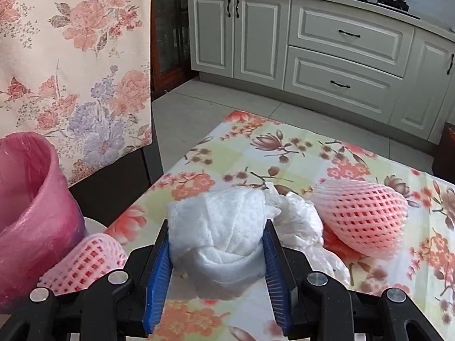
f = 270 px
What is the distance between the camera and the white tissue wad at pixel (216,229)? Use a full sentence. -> Seen from the camera, the white tissue wad at pixel (216,229) lies at a depth of 10.7 cm.
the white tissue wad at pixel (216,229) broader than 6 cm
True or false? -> false
